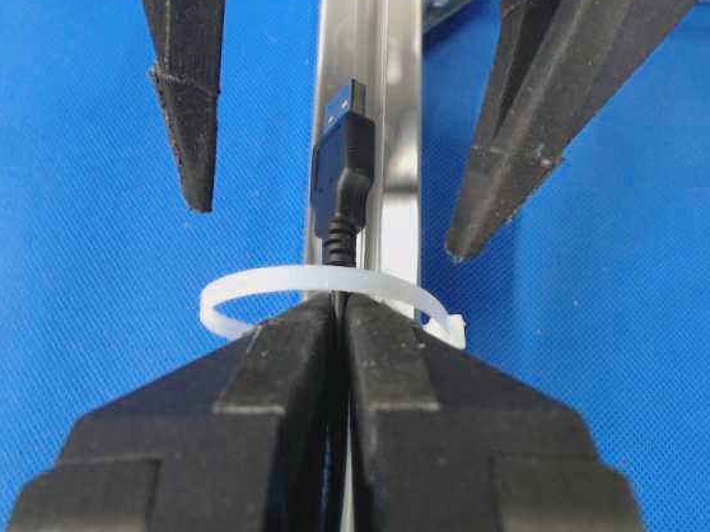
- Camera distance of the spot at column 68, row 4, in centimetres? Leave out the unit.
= 27.1
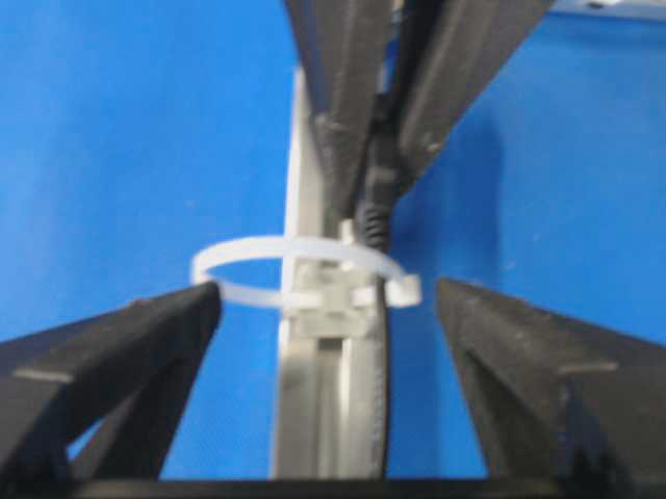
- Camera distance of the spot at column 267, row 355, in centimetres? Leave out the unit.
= 21.9
